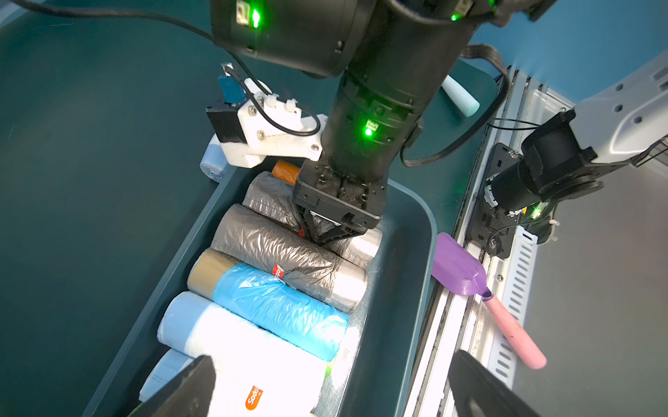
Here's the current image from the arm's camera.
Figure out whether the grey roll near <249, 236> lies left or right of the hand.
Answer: Should be left.
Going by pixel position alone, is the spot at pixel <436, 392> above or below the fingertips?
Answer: The spot at pixel <436, 392> appears below the fingertips in the 2D image.
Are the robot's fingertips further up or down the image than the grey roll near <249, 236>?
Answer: The robot's fingertips are further down in the image.
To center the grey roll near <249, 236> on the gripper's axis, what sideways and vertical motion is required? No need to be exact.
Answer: The in-plane displacement from the gripper axis to the grey roll near <249, 236> amounts to 8 centimetres left and 2 centimetres down.
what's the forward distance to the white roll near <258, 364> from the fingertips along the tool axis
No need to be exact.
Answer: I'd say 7 centimetres.
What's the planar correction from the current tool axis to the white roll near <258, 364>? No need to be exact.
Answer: Move the gripper 6 centimetres left and 10 centimetres down.
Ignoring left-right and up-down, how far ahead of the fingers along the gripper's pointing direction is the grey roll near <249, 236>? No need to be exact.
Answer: I'd say 13 centimetres.
